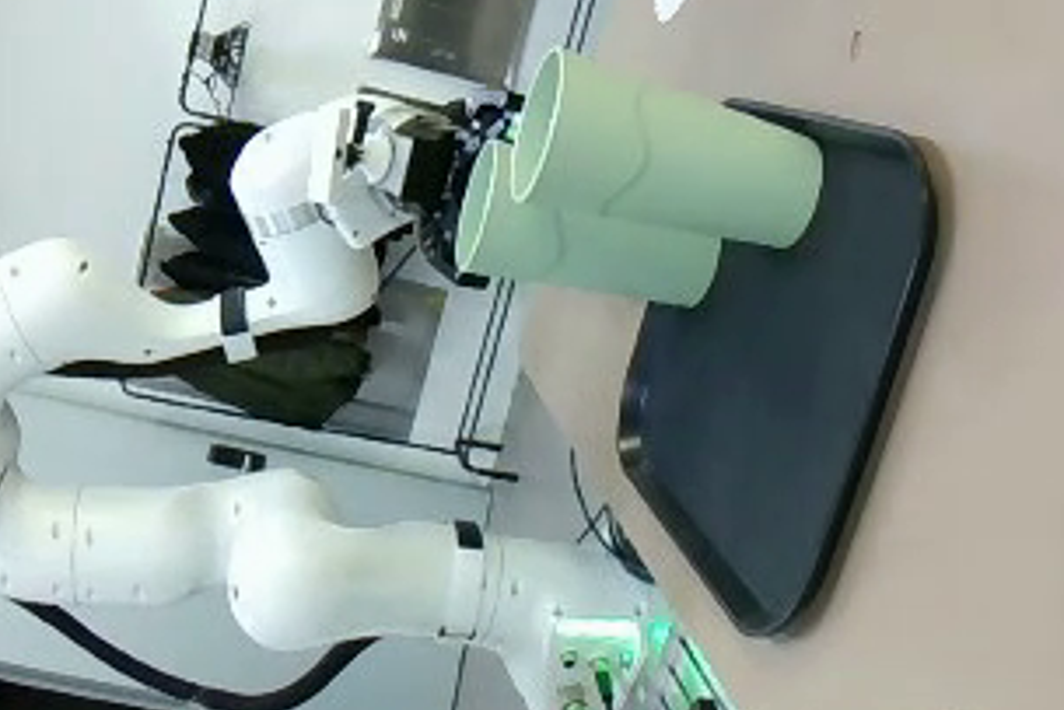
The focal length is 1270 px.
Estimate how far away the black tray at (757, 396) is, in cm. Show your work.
True size ≈ 26.5 cm
Edge pixels: (698, 570), (847, 122)
Size in pixels = √((847 - 698)² + (570 - 122)²) = 472 px
Distance = focal length · true size / size in pixels = 1270 · 26.5 / 472 = 71.3 cm
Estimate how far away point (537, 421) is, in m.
4.471
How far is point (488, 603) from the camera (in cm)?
113.1
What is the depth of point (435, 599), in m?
1.121
